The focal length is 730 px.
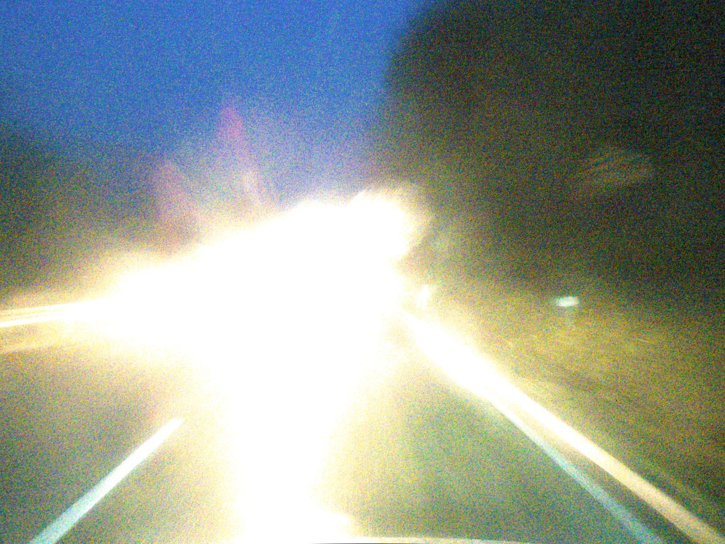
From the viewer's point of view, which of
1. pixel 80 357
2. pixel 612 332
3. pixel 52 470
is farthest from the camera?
pixel 80 357

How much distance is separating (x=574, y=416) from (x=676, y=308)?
4.21 m

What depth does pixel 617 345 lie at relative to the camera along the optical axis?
421 inches

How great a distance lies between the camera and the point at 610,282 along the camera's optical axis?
45.6 feet

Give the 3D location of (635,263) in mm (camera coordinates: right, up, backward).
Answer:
(5127, 151, -13702)

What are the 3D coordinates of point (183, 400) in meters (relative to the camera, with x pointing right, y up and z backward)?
(-2.05, -1.40, -8.41)

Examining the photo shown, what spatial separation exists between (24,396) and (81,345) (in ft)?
19.1

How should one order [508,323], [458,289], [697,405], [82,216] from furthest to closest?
[82,216], [458,289], [508,323], [697,405]

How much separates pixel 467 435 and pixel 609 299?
703 cm

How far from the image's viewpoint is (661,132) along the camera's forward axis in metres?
15.9

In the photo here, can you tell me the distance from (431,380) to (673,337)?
3232 mm

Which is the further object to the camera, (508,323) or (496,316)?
(496,316)

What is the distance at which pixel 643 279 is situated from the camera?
12.7 m

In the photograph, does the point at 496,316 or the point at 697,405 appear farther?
the point at 496,316

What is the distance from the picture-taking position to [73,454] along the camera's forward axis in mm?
6026

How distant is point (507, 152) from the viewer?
28.5 meters

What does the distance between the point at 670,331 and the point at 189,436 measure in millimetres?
6582

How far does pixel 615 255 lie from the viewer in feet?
50.2

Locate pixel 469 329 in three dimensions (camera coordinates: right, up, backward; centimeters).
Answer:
(254, -130, -1738)

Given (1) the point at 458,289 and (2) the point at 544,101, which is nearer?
(2) the point at 544,101

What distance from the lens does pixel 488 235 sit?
1409 inches

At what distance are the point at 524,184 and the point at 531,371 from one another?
17055mm

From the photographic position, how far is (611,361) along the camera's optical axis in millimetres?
10032
